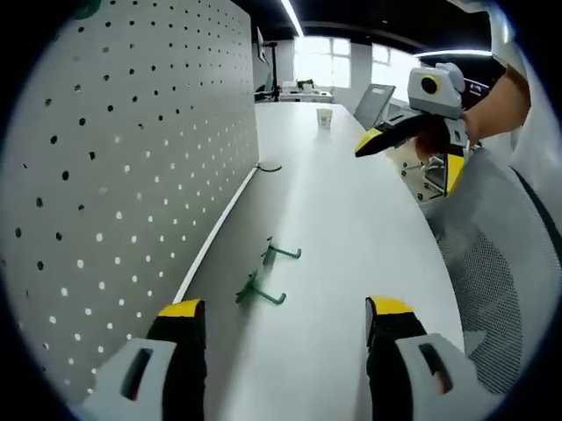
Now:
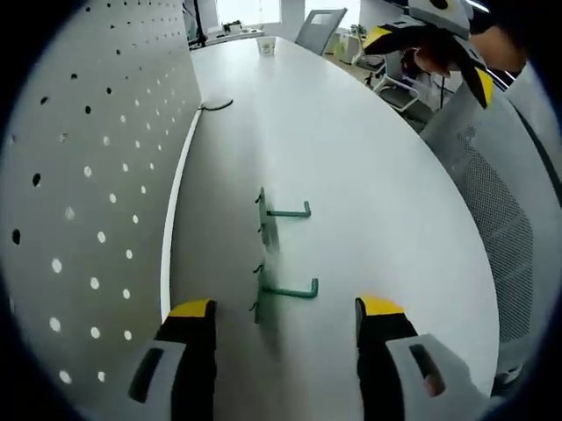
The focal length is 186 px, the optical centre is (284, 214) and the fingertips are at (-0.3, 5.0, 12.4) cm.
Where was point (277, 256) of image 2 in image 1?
[268, 273]
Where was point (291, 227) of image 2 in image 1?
[284, 260]
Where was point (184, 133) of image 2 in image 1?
[236, 186]
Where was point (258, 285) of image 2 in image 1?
[249, 284]
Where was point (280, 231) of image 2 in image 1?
[276, 260]
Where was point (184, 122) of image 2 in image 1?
[241, 175]
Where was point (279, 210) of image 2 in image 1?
[280, 248]
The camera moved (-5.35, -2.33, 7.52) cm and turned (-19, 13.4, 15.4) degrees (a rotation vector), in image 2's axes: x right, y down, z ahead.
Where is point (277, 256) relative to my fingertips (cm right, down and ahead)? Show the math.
Same point in image 1: (268, 273)
Lens distortion: small
With the camera's turn undone = (268, 273) rotated by (19, -13.4, -15.4) degrees = (233, 219)
Disparity in x = 233 - 277 = -44 px
Pixels from centre = 233 - 284 = -51 px
Depth = (focal length * move right - pixels from centre * move ahead) / disparity = (186 * (-5.35) - (-51) * 7.52) / (-44) = (-995.1 - (-383.52)) / (-44) = -611.58 / (-44) = 13.9 cm
Right of the camera = (x - centre x) * depth / focal length = (277 - 284) * 13.9 / 186 = -0.5 cm
Down from the camera = (y - centre y) * depth / focal length = (256 - 214) * 13.9 / 186 = 3.1 cm
Offset = (right, down, depth) - fingertips = (-0.5, 3.1, 13.9) - (-0.3, 5.0, 12.4) = (-0.2, -1.9, 1.5) cm
Would closing now pinch that exact spot? no
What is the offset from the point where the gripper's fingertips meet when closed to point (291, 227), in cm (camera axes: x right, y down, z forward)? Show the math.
Same point in image 1: (284, 260)
Lens distortion: small
With the camera's turn undone = (284, 260) rotated by (19, -13.4, -15.4) degrees = (244, 202)
Disparity in x = 244 - 291 = -47 px
Pixels from centre = 244 - 284 = -40 px
Depth = (focal length * move right - pixels from centre * move ahead) / disparity = (186 * (-5.35) - (-40) * 7.52) / (-47) = (-995.1 - (-300.8)) / (-47) = -694.3 / (-47) = 14.8 cm
Right of the camera = (x - centre x) * depth / focal length = (291 - 284) * 14.8 / 186 = 0.6 cm
Down from the camera = (y - centre y) * depth / focal length = (227 - 214) * 14.8 / 186 = 1.0 cm
Offset = (right, down, depth) - fingertips = (0.6, 1.0, 14.8) - (-0.3, 5.0, 12.4) = (0.9, -4.0, 2.4) cm
Would closing now pinch that exact spot? no
